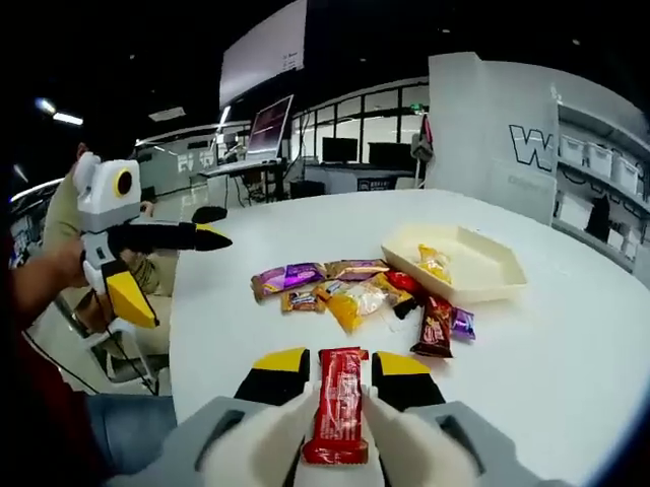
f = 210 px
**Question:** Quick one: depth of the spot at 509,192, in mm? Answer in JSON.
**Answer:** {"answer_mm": 1788}

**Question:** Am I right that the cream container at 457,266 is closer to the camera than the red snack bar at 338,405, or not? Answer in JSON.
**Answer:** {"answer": false}

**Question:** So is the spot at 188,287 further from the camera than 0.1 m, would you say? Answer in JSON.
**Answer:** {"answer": true}

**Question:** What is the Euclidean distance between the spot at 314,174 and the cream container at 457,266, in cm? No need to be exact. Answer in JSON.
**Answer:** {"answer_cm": 267}

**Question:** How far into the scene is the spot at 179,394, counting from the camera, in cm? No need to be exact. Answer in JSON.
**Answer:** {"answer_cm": 10}

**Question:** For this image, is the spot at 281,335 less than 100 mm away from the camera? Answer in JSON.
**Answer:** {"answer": false}

